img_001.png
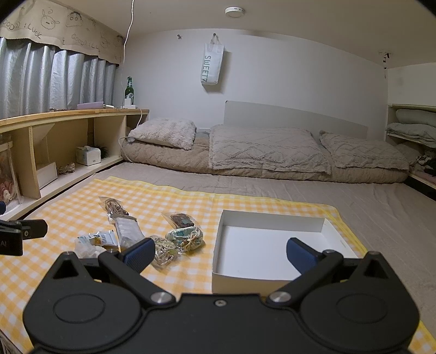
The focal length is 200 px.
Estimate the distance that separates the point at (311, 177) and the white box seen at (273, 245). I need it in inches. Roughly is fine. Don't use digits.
Twenty-eight inches.
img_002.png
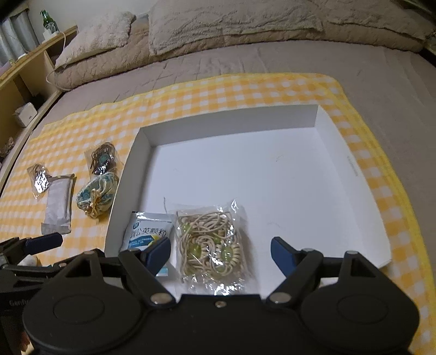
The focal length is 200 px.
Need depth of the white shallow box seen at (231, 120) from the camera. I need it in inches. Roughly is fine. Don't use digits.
Thirteen inches.
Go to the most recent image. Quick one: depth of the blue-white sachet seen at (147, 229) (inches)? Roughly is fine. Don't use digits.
Nine inches.
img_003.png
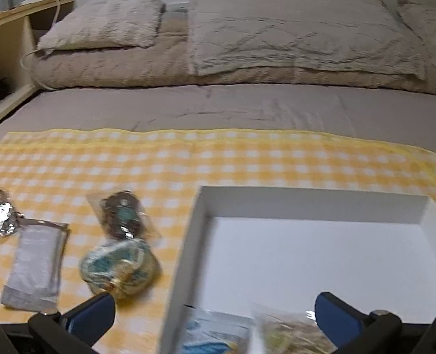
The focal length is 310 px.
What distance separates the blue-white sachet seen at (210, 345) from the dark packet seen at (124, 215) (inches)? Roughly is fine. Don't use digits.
Nine inches.
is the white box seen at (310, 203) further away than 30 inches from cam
No.
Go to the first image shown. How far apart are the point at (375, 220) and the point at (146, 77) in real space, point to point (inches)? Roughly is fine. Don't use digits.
Sixty-five inches.
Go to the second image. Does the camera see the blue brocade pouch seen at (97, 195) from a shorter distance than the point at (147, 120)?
Yes.
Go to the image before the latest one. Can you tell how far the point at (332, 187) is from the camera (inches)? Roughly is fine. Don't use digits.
Ten inches.
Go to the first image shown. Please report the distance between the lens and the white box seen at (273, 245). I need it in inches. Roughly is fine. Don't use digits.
Twenty inches.
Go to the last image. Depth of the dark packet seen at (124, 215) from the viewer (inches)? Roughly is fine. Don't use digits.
Sixteen inches.
